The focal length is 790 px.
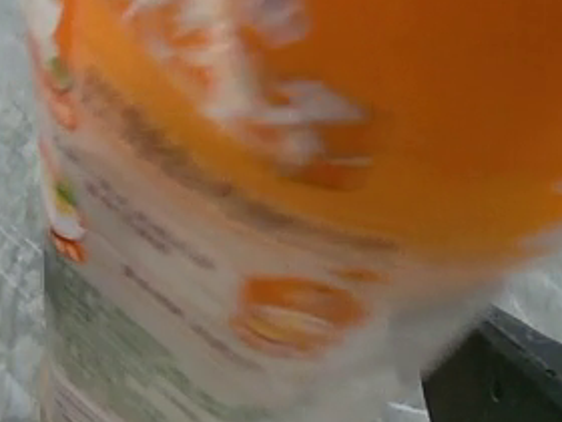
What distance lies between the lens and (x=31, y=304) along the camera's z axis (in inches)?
14.57

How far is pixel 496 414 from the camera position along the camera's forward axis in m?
0.113

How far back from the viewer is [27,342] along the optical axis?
36.3cm

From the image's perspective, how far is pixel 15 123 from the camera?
40.2 centimetres

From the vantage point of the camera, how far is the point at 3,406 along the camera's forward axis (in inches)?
13.88

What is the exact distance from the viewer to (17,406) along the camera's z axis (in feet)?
1.158

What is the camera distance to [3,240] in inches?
14.94
